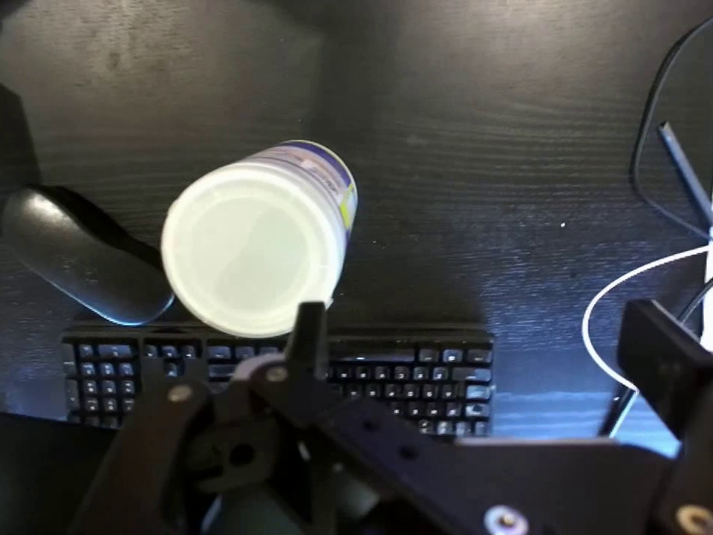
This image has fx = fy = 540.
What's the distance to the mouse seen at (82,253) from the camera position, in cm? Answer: roughly 50.8 cm
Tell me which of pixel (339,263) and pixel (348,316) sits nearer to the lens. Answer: pixel (339,263)
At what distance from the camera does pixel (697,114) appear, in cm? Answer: roughly 48.6 cm
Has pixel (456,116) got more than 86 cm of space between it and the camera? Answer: no
